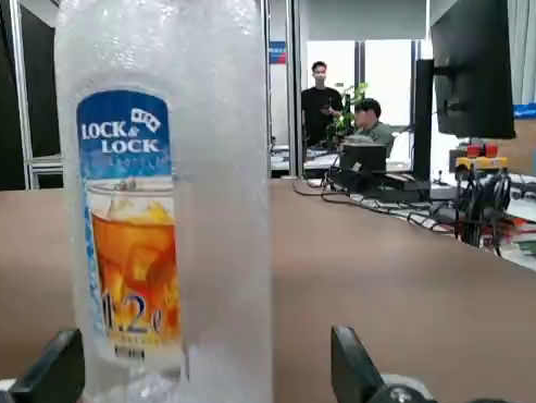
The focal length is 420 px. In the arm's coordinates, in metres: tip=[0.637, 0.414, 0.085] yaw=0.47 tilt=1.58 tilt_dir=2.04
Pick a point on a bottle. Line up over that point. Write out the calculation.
Bottle: at (159, 51)
Going straight down, the gripper lands at: (210, 332)
Gap right in the picture ≈ -0.016 m
Gap up in the picture ≈ 0.000 m
Picture right, in the arm's axes = (cos(yaw), sin(yaw)) = (cos(0.47), sin(0.47)) = (0.892, 0.453)
Picture up, in the arm's axes = (-sin(yaw), cos(yaw)) = (-0.453, 0.892)
Move = gap right × picture right + gap up × picture up = -0.016 × (0.892, 0.453) + 0.000 × (-0.453, 0.892) = (-0.014, -0.007) m
Goal = tip + move = (0.637, 0.414) + (-0.014, -0.007) = (0.623, 0.407) m
Length of the move = √((-0.014)² + (-0.007)²) = 0.016 m
Already lined up (within 0.02 m)? 0.016 < 0.02, so yes
